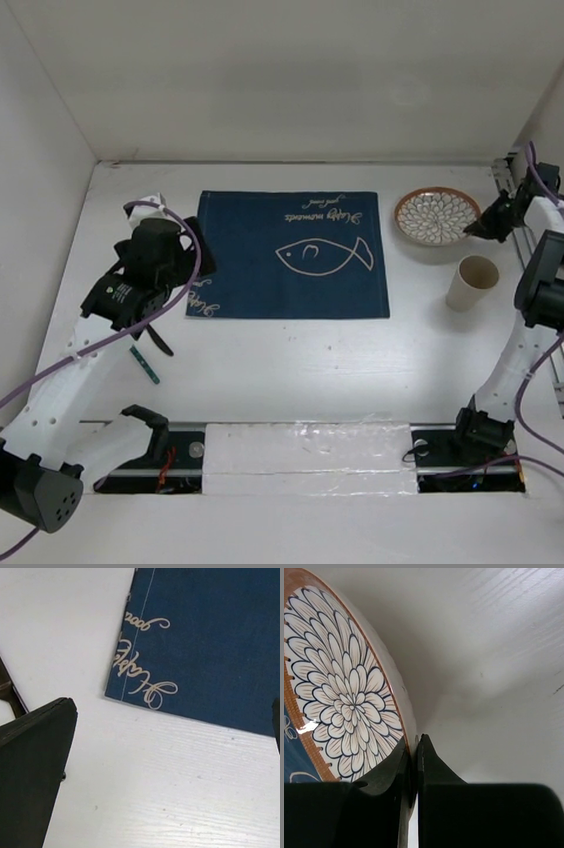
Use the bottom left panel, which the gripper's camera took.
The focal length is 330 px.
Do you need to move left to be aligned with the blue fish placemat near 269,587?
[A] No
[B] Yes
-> A
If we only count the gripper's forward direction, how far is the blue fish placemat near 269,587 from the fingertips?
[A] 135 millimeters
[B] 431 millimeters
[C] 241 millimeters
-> C
